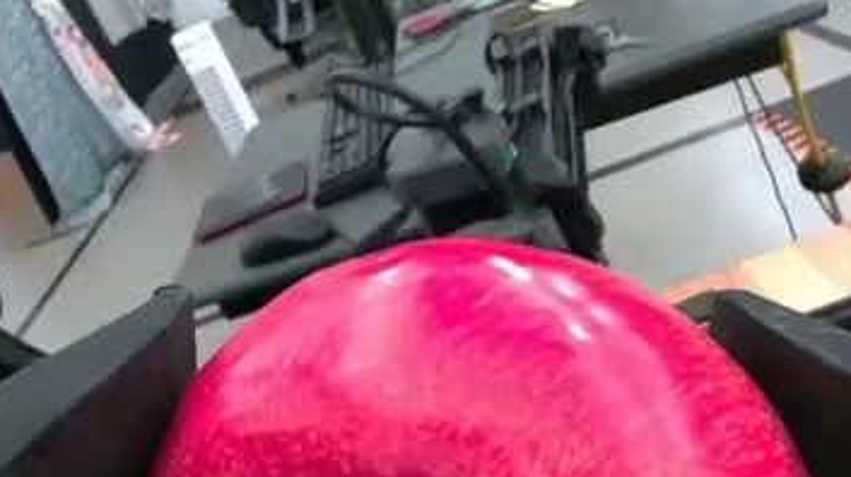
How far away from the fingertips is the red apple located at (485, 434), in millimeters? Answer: 38 millimeters
